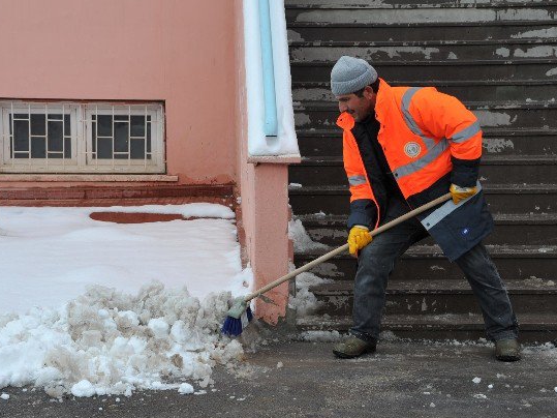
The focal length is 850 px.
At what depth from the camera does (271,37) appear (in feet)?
18.1

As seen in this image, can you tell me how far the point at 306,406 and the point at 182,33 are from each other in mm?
4556

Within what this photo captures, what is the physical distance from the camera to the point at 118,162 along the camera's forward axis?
7805mm

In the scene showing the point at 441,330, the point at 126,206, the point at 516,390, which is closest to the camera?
the point at 516,390

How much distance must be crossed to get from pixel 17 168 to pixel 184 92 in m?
1.68

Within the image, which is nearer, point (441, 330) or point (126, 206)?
point (441, 330)

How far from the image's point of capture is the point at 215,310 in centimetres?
477

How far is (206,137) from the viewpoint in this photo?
773 centimetres

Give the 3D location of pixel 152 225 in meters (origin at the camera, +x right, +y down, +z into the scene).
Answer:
(-1.04, 0.13, 7.03)

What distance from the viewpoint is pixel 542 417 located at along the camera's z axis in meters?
3.86

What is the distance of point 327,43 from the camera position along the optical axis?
7.14m

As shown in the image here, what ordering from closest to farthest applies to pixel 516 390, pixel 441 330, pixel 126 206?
pixel 516 390 → pixel 441 330 → pixel 126 206

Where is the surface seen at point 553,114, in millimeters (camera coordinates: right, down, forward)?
(2123, -730, 6511)

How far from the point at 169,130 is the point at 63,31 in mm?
1288

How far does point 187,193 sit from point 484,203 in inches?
143

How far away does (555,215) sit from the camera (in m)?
5.78

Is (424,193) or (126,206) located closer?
(424,193)

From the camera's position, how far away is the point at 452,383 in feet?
14.1

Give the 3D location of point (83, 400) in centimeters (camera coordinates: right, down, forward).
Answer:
(-92, 90, 400)

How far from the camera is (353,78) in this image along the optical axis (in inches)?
174

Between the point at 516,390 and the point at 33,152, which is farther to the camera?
the point at 33,152

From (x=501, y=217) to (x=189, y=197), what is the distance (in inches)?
119

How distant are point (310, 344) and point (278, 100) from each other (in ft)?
4.87
